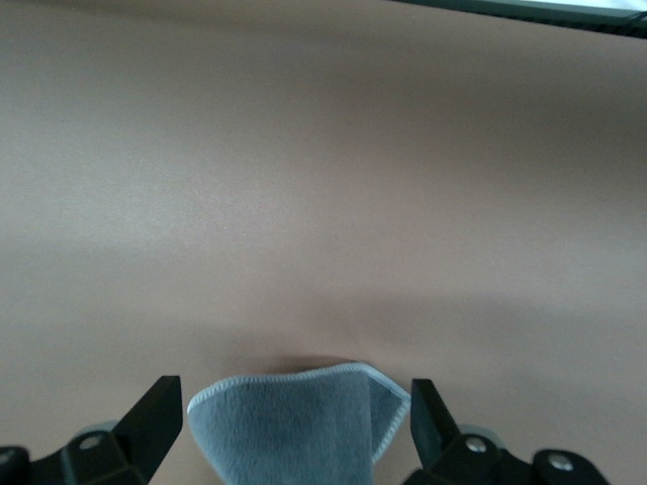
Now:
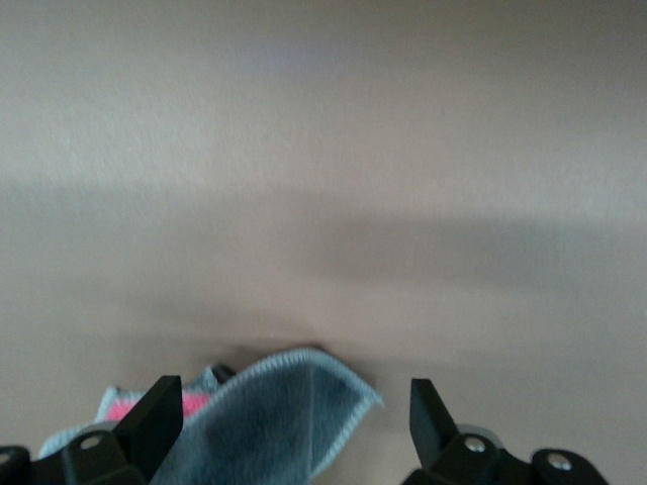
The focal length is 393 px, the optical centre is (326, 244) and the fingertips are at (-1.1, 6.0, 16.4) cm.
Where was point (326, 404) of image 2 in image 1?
[377, 407]
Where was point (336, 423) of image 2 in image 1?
[385, 422]
